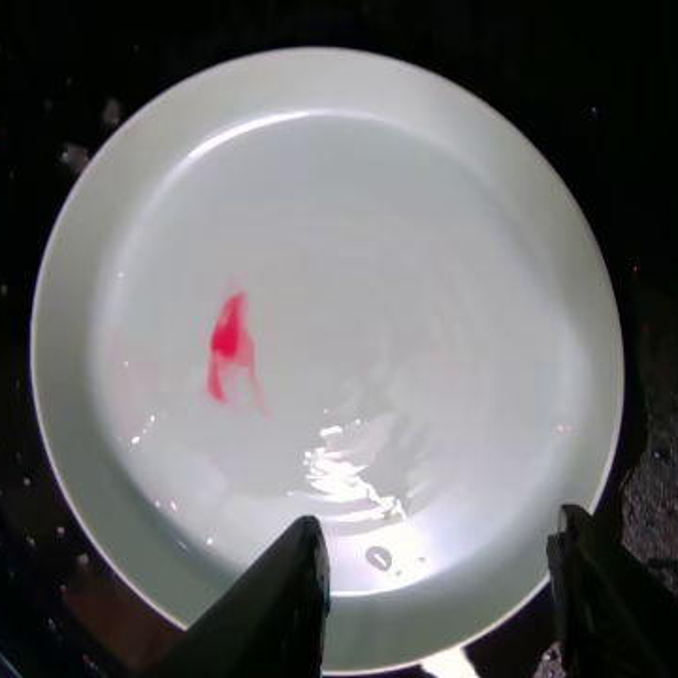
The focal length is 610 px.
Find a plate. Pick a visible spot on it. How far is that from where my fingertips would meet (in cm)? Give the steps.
Where the fingertips would meet: at (422, 561), depth ≈ 9.5 cm
Plate: at (326, 336), depth ≈ 18.9 cm
Forward = object depth - fingertip depth = 18.9 - 9.5 = 9.4 cm
Right of the fingertips ≈ -3.0 cm
Down from the fingertips ≈ -3.5 cm
Distance = √(forward² + right² + down²) = √(9.4² + (-3.0)² + (-3.5)²) = 10.5 cm
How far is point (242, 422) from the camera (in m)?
0.197
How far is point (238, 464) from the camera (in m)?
0.198
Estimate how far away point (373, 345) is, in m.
0.186
